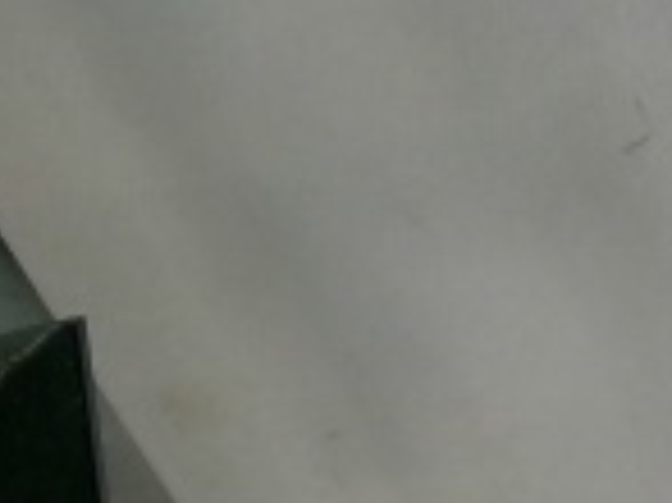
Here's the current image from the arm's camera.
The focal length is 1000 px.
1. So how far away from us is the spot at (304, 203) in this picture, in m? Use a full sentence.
Seen from the camera, the spot at (304, 203) lies at a depth of 0.159 m.
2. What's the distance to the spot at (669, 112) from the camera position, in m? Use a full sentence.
From the lens, the spot at (669, 112) is about 0.154 m away.
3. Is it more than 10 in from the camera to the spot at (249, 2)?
no
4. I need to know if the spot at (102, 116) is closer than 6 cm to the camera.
no
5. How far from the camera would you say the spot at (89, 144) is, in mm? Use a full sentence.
The spot at (89, 144) appears at a camera distance of 159 mm.
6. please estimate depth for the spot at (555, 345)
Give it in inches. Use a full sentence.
Seen from the camera, the spot at (555, 345) lies at a depth of 6.4 in.
